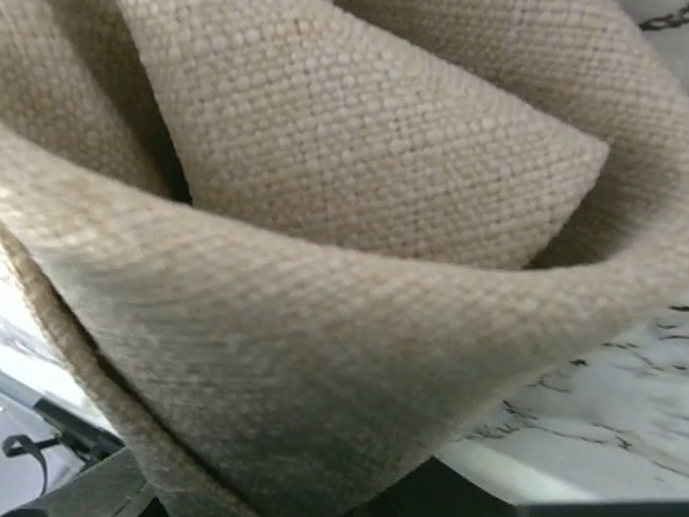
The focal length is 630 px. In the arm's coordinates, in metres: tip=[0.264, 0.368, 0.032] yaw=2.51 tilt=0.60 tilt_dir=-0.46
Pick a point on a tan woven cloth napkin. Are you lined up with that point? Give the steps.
Tan woven cloth napkin: at (441, 163)
Where the gripper would land, going straight down: (317, 351)
Gap right in the picture: about 0.028 m
Gap up in the picture: about 0.091 m
Picture right, in the arm's axes = (cos(yaw), sin(yaw)) = (cos(2.51), sin(2.51)) = (-0.807, 0.590)
Picture up, in the arm's axes = (-sin(yaw), cos(yaw)) = (-0.590, -0.807)
Move = gap right * picture right + gap up * picture up = 0.028 * (-0.807, 0.590) + 0.091 * (-0.590, -0.807) = (-0.076, -0.057) m
Goal = tip + move = (0.264, 0.368) + (-0.076, -0.057) = (0.188, 0.311) m
Length of the move = sqrt((-0.076)^2 + (-0.057)^2) = 0.095 m
Lined up (within 0.02 m)? 0.095 >= 0.02, so no
